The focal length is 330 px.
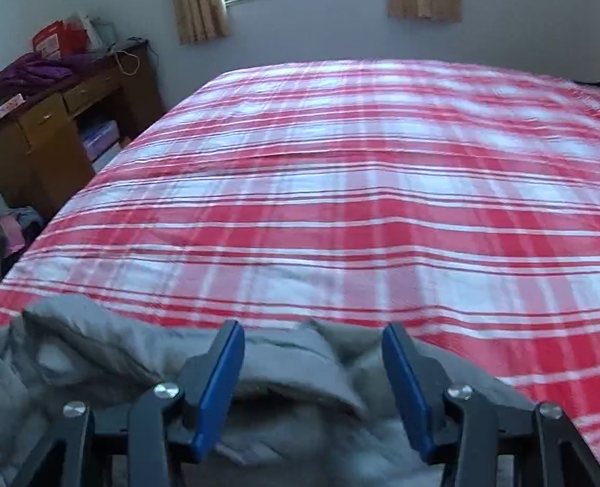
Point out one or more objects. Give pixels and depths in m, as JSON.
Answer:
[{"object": "grey quilted puffer jacket", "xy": [265, 420], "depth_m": 0.167}, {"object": "red-and-white plaid bedspread", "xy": [425, 202], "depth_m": 0.340}]

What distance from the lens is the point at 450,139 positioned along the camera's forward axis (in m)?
0.445

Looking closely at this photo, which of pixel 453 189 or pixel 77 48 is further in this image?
pixel 77 48

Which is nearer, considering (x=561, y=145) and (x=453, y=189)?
(x=453, y=189)

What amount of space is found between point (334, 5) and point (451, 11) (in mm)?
611

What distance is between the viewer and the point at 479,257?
272 mm

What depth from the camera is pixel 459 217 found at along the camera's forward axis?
1.038ft

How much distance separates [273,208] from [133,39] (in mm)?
1997

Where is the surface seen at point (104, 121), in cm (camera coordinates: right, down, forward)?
(-112.8, -70.1, 153.8)

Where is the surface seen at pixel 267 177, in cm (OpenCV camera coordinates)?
(-4.3, -8.7, 42.5)

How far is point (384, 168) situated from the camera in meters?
0.404

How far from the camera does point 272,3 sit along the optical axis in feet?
4.679

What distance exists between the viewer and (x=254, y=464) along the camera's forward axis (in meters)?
0.151

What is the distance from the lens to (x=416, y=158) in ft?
1.357

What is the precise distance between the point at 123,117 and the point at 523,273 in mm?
2039

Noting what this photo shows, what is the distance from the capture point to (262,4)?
143.5cm

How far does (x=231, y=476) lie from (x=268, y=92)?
0.770m
